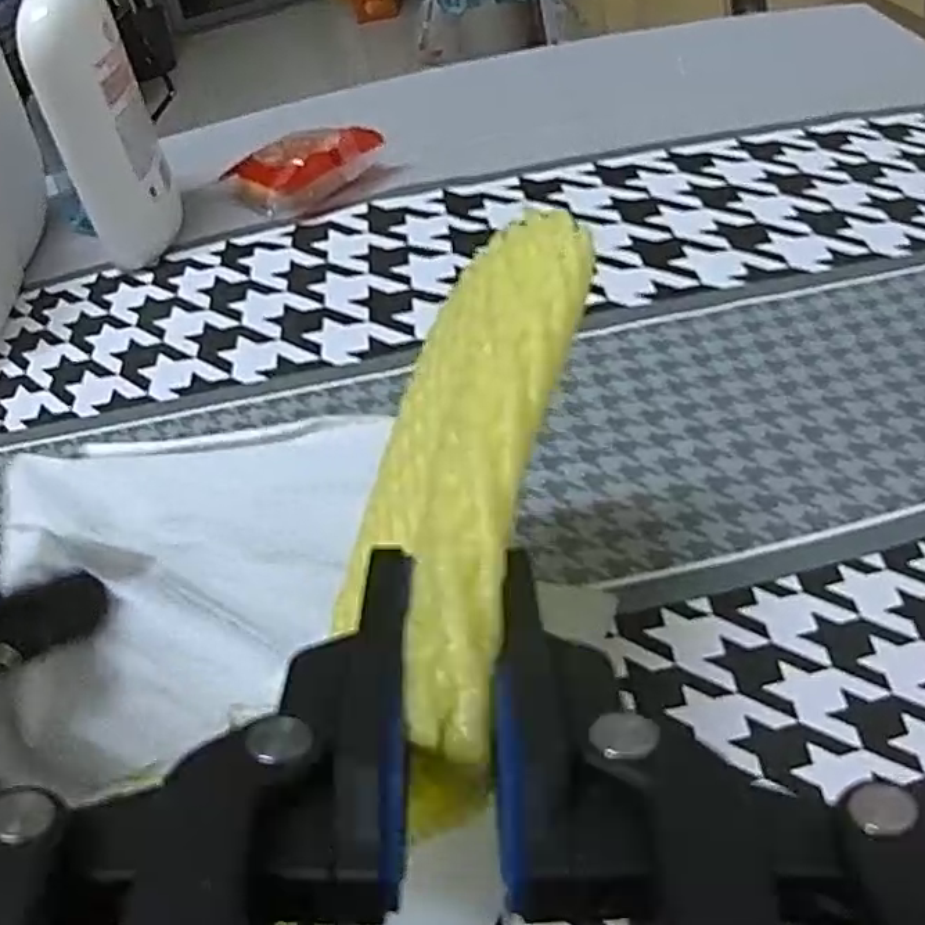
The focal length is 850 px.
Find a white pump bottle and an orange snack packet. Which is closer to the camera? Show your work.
White pump bottle: pixel (93, 105), depth ≈ 35.1 cm
Orange snack packet: pixel (308, 168), depth ≈ 39.4 cm
Depths: 35.1 < 39.4
Closer: white pump bottle
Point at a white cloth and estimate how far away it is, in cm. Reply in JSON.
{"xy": [197, 535], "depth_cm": 22.2}
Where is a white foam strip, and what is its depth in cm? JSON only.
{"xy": [439, 922], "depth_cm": 14.4}
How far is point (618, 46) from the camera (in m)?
0.50
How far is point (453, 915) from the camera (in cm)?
14.5
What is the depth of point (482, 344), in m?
0.14
